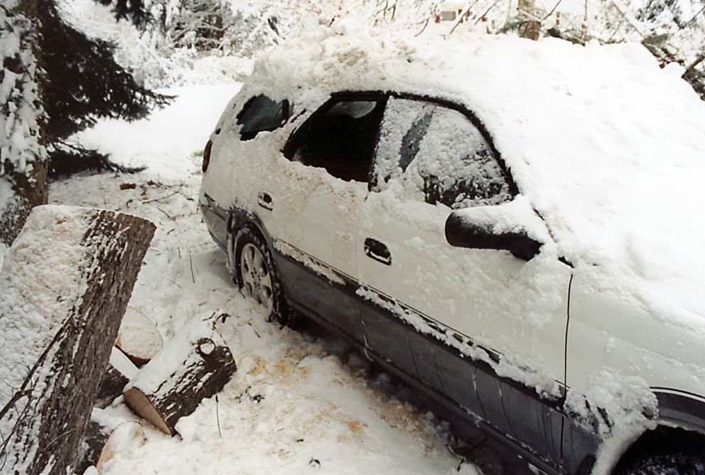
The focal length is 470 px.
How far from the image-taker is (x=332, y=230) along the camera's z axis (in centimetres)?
265

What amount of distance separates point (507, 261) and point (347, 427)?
1368 mm

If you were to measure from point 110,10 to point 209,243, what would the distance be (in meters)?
3.75

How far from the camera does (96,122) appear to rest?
6.47 meters

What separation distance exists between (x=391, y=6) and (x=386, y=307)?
6305mm

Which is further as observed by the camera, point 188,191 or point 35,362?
point 188,191

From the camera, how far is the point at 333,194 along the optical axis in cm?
268

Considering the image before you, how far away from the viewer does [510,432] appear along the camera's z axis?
6.51ft

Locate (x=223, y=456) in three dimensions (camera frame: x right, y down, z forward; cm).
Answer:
(-64, 110, 237)

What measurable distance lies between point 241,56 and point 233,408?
16227 millimetres

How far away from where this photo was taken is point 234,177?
3.52 metres

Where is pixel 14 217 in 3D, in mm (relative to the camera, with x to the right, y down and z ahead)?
(-2904, -174, 4078)

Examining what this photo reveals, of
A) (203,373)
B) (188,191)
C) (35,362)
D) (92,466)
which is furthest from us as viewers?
(188,191)

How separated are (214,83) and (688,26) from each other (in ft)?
40.6

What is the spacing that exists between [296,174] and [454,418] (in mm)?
1724

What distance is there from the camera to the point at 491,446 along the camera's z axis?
251 centimetres

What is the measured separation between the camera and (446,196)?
2.13 m

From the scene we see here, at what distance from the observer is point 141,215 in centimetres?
538

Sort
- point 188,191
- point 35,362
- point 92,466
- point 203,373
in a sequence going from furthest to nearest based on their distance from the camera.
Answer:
point 188,191, point 203,373, point 92,466, point 35,362

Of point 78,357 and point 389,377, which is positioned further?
point 389,377

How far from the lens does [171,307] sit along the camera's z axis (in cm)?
374

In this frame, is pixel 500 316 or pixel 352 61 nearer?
pixel 500 316

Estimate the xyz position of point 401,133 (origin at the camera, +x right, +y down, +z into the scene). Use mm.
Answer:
(251, -532, 2418)
